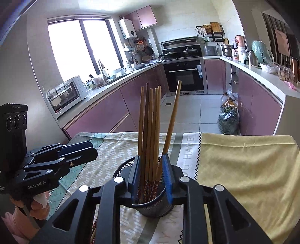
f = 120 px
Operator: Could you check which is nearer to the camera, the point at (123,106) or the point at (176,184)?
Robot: The point at (176,184) is closer to the camera.
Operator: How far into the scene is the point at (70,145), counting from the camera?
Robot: Roughly 14.7 cm from the viewpoint.
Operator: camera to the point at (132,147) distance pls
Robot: 35.4 cm or so.
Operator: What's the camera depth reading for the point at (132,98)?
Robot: The point at (132,98) sits about 139.0 cm away.
